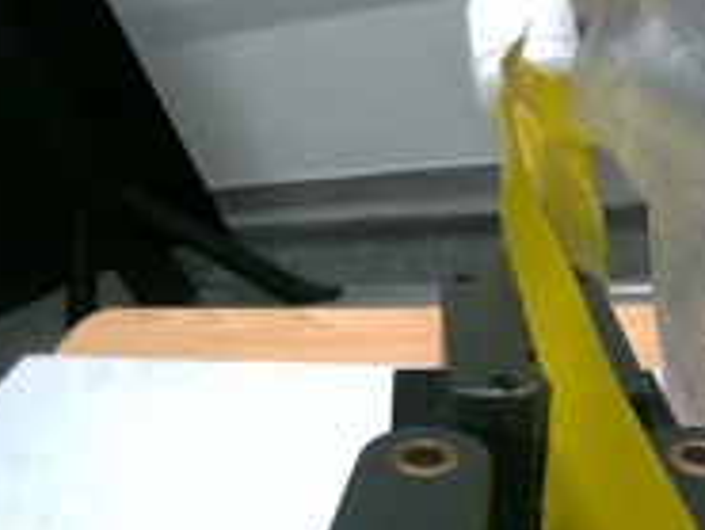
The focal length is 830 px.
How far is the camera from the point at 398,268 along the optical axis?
5.024 ft

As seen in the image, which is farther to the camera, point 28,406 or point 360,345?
point 28,406

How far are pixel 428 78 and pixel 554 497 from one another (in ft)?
4.725

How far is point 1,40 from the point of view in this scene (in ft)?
4.278

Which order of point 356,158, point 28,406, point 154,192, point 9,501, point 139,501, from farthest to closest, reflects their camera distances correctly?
1. point 356,158
2. point 154,192
3. point 28,406
4. point 9,501
5. point 139,501

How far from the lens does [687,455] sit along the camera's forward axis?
7.0 centimetres

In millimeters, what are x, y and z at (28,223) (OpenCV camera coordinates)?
(-578, -75, 1562)

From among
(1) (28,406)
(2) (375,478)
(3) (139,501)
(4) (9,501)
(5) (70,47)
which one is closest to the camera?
(2) (375,478)

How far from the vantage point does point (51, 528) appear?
1.434 feet

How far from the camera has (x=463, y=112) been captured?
58.88 inches

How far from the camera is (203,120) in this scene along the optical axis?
1.718m

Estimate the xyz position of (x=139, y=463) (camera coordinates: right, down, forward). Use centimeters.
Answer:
(-11.1, 10.5, 45.0)

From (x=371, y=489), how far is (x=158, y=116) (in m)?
1.387

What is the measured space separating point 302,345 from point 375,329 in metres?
0.045

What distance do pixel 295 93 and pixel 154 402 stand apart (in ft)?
3.877

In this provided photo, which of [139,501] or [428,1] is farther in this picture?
[428,1]

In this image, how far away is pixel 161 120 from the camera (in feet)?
4.595

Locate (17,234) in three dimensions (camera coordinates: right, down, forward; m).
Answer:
(-0.595, -0.054, 1.554)

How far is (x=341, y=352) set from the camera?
1.553ft

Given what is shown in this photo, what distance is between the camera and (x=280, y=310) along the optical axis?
21.12 inches

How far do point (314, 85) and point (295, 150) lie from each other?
0.541ft

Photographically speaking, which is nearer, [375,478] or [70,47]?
[375,478]

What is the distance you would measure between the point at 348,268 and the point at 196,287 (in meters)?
0.330
